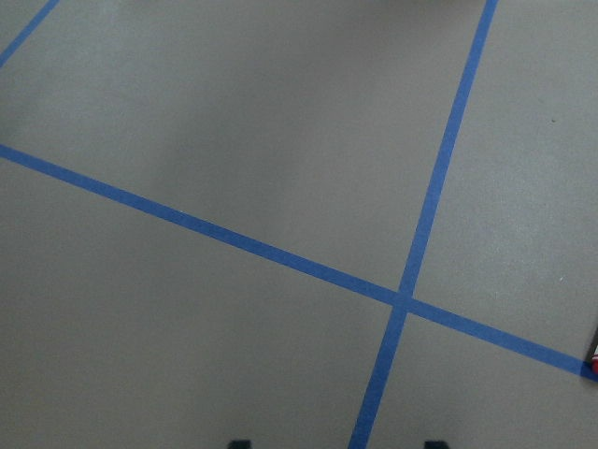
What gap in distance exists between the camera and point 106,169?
13.42 inches

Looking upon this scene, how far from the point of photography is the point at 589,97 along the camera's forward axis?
0.35 meters

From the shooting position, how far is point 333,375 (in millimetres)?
272

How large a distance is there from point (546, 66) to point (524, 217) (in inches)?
5.93

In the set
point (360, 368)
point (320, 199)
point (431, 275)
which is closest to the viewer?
point (360, 368)

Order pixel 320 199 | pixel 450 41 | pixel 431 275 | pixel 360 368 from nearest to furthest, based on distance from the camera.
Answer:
pixel 360 368 < pixel 431 275 < pixel 320 199 < pixel 450 41

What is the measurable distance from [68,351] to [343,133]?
0.830ft

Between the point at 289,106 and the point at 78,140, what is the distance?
175 mm

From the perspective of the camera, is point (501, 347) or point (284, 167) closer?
point (501, 347)

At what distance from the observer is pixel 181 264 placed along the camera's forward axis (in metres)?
0.31

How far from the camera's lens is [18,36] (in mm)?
405

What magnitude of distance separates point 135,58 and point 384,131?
0.761 ft

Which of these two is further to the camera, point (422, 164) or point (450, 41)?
point (450, 41)

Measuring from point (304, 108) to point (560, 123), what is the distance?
206mm

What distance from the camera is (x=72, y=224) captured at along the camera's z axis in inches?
12.69

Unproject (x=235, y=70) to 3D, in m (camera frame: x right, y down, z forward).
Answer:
(-0.056, -0.134, 0.379)

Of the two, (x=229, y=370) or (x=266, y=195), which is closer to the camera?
(x=229, y=370)

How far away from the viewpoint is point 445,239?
1.009 feet

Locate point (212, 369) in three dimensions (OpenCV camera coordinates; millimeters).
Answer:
(-56, 94, 276)

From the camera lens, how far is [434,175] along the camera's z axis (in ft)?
1.08

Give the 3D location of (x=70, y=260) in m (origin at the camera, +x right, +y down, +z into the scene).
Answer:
(-0.165, 0.027, 0.310)

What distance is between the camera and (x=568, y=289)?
0.950ft

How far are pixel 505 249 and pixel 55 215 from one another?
1.087 ft
